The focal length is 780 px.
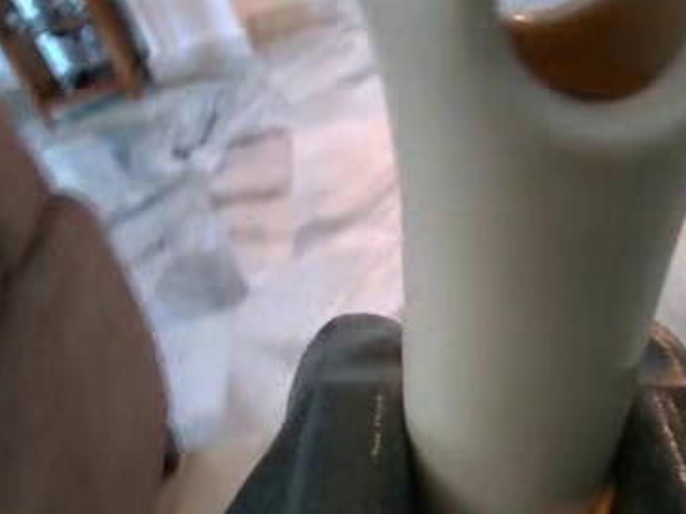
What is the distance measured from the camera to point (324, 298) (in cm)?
146.1

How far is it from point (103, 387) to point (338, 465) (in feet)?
2.996

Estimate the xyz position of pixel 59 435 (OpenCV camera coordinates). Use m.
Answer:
(-0.296, 0.189, 0.846)

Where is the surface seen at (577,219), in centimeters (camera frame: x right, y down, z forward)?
(2.0, -0.3, 6.4)

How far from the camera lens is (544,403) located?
2.48 inches

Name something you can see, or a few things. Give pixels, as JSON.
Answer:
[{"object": "cream brush handle", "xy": [533, 228]}]

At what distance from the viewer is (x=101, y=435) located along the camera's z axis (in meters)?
0.893

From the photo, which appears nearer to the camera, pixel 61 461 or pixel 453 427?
pixel 453 427

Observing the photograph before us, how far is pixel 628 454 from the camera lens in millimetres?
64

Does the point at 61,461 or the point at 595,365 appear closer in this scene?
the point at 595,365

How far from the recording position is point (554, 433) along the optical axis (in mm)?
65

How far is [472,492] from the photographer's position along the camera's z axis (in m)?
0.068

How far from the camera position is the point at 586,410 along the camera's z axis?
0.210ft

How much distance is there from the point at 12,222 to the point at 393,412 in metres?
0.931

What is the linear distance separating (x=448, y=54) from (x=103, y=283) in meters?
0.966

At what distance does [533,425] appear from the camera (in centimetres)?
6.4
